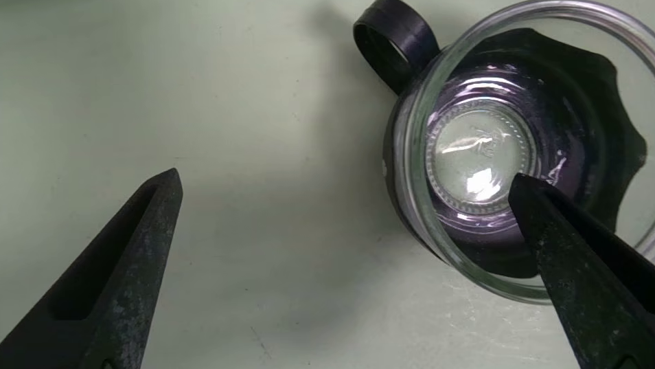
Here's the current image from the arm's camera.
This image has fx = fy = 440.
1. Work out how far the spot at pixel (207, 45) is from the camera's viewpoint.
15.5 centimeters.
2. At what distance from the camera does the spot at pixel (613, 156) appear?
13.6 centimeters.
3. What is the depth value of the spot at pixel (69, 20)?
15.1 centimeters.
4. Tell me the distance from the viewpoint to the spot at pixel (416, 66).
12.2 centimeters.
